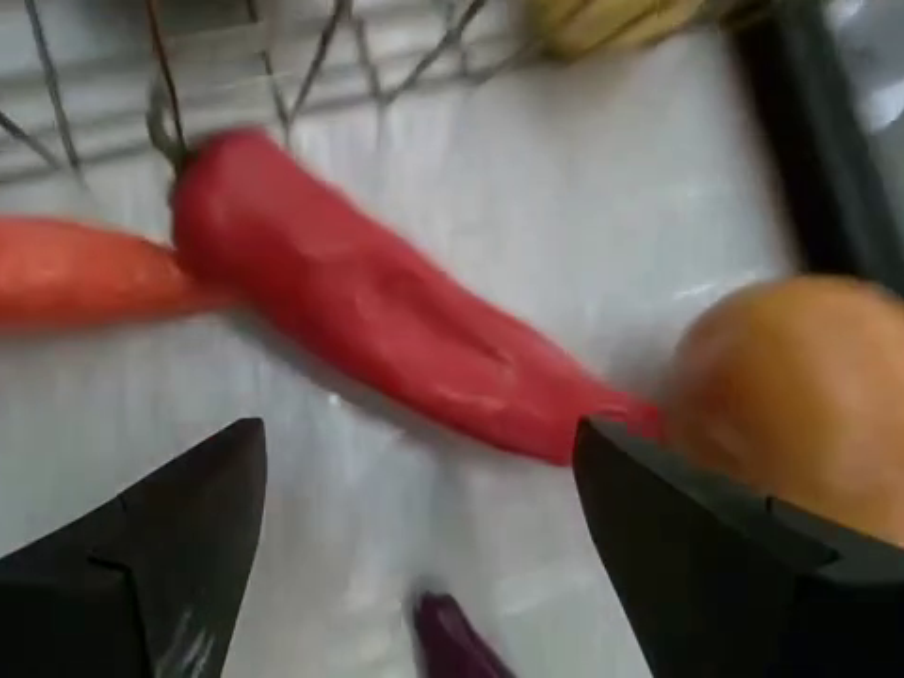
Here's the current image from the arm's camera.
Question: Tell me whether the orange at pixel (835, 415) is left or right of the end effector. Answer in JSON.
Answer: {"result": "right"}

Question: wrist camera vertical offset from the gripper axis to the red pepper at pixel (375, 309)
[millimeters] No need to be exact. Answer in JSON. Count up as positive.
Answer: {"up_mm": 11}

Question: How much further along its pointing direction must the tool tip go to reach the level of the orange at pixel (835, 415) in millimeters? No need to be exact. Answer in JSON.
Answer: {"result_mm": 24}

